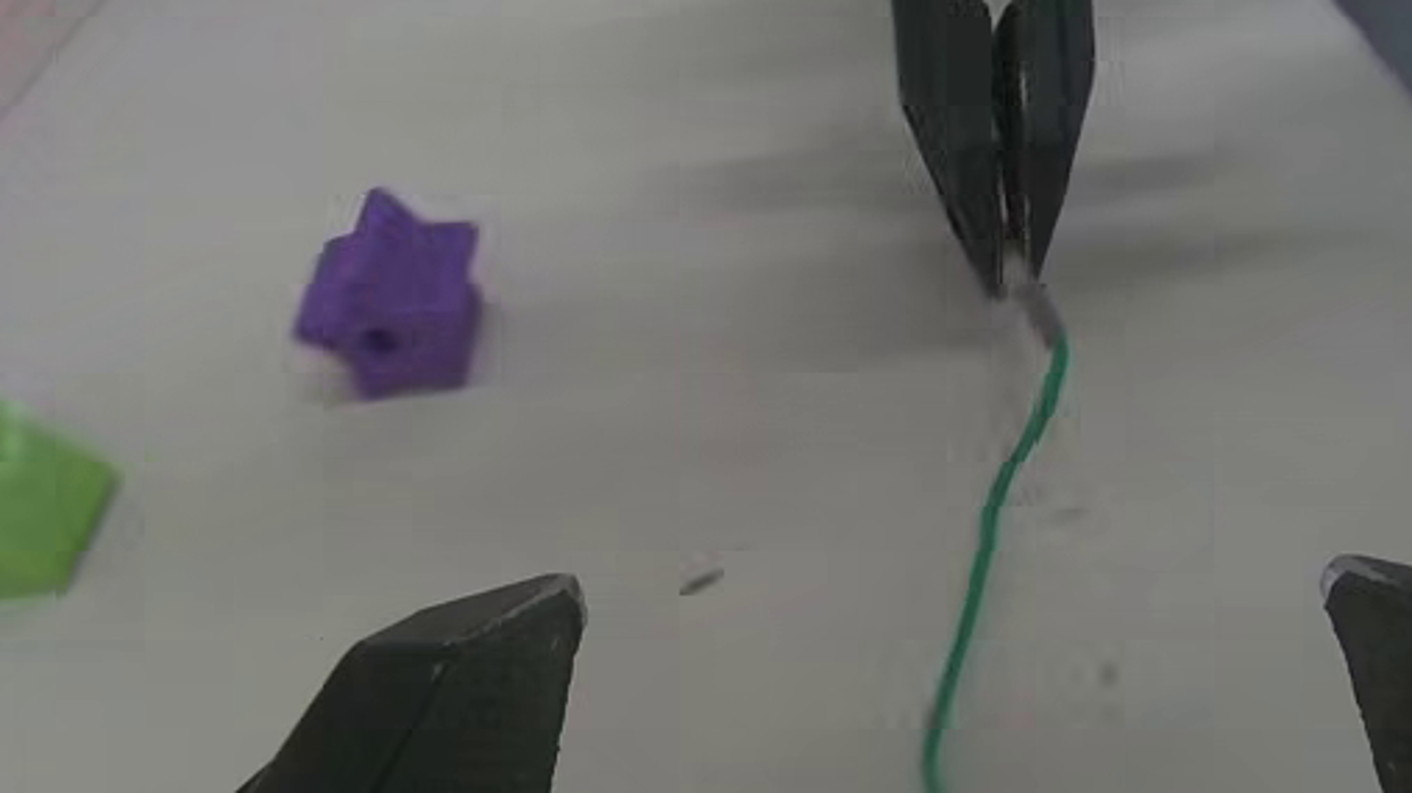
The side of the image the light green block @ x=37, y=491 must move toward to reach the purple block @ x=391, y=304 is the right.
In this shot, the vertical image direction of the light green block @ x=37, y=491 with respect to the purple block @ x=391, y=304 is down.
